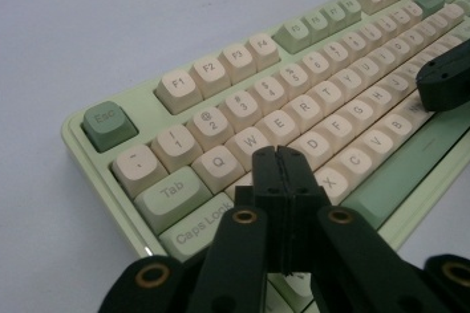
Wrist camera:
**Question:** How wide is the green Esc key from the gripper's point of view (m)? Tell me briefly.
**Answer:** The green Esc key has a width of 0.021 m.

